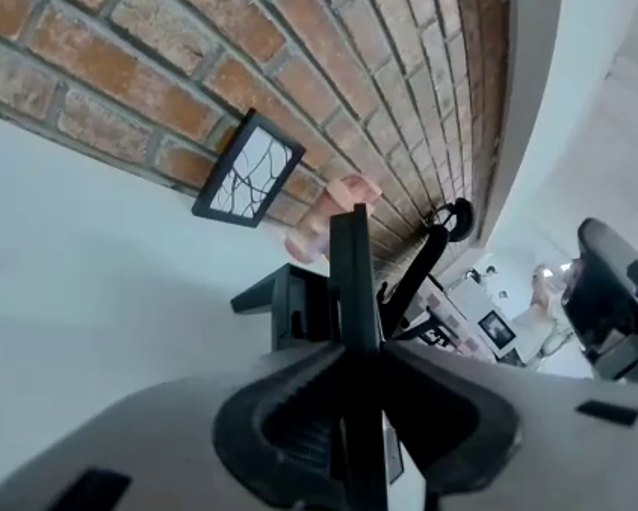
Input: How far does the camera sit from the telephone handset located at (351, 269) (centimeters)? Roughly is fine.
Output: The depth of the telephone handset located at (351, 269) is 12 centimeters.
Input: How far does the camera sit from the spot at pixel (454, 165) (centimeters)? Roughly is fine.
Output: The depth of the spot at pixel (454, 165) is 64 centimeters.
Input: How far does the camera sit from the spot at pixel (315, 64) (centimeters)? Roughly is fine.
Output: The depth of the spot at pixel (315, 64) is 24 centimeters.
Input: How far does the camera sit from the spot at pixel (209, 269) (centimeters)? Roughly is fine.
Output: The depth of the spot at pixel (209, 269) is 27 centimeters.
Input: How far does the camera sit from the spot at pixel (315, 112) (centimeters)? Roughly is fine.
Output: The depth of the spot at pixel (315, 112) is 30 centimeters.
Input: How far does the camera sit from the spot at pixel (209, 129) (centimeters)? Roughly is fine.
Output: The depth of the spot at pixel (209, 129) is 25 centimeters.
